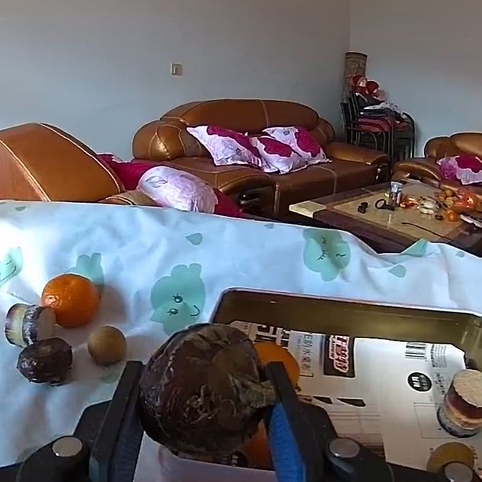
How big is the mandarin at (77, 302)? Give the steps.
True size ≈ 4.8 cm
Edges: (43, 289), (97, 311)
Size in the image = √((97 − 43)² + (311 − 289)²) = 58 px
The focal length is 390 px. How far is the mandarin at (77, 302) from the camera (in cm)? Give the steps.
Depth = focal length × true size ÷ size in the image = 390 × 4.8 ÷ 58 = 32.3 cm
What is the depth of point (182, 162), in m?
2.375
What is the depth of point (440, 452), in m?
0.166
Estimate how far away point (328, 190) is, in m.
2.684
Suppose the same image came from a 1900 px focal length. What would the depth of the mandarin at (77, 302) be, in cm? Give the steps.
Depth = focal length × true size ÷ size in the image = 1900 × 4.8 ÷ 58 = 157.2 cm
